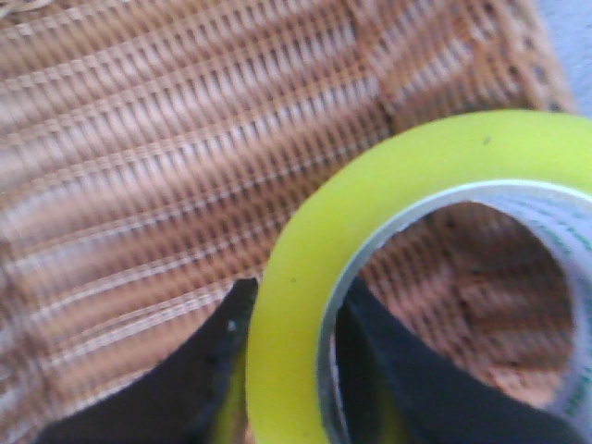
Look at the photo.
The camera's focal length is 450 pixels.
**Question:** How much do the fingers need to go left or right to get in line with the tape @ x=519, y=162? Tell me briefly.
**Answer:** For the tape @ x=519, y=162: 4.5cm right.

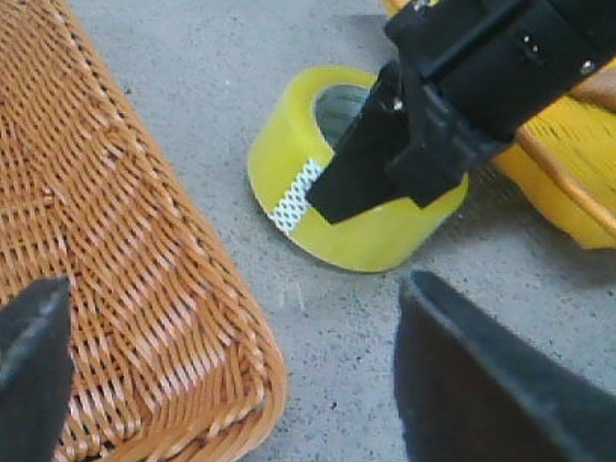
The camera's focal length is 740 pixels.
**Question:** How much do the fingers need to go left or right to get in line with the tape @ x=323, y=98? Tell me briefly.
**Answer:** For the tape @ x=323, y=98: 5.3cm right.

